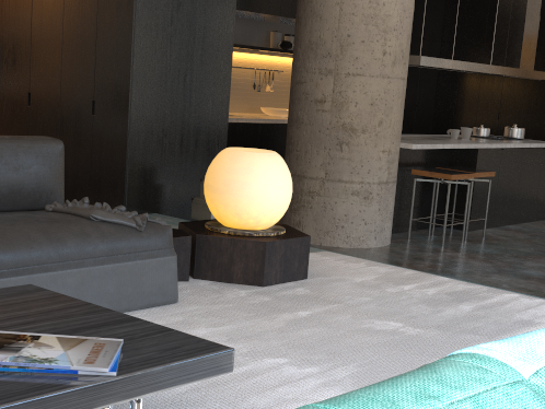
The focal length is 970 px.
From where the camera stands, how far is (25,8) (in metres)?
7.32

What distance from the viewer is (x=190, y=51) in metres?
7.03

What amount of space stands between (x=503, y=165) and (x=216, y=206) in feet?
21.4

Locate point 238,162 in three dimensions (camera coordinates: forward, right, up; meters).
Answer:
(4.90, -0.17, 0.21)

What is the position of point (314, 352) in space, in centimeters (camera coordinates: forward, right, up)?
(373, 16, -57)

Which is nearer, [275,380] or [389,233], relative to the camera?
[275,380]

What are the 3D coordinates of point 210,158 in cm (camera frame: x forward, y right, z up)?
(734, -46, 35)

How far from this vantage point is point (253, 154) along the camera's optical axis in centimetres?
492

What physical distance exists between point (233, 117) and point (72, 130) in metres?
4.64

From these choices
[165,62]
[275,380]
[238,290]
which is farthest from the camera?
[165,62]

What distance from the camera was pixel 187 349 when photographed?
8.43ft

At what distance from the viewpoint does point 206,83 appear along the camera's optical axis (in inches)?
283

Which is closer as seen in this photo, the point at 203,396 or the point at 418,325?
the point at 203,396

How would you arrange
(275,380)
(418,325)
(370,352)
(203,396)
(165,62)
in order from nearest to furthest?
(203,396) → (275,380) → (370,352) → (418,325) → (165,62)

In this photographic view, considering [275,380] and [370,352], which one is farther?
[370,352]

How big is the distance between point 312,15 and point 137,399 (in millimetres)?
6726

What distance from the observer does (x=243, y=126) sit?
11.5 meters

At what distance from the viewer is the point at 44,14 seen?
718 cm

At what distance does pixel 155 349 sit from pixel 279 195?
2.45 m

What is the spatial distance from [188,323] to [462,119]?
1106 centimetres

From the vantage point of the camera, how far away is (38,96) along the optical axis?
7.28 m

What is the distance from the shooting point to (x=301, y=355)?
12.0 feet

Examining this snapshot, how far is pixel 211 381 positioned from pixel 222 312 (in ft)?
3.16
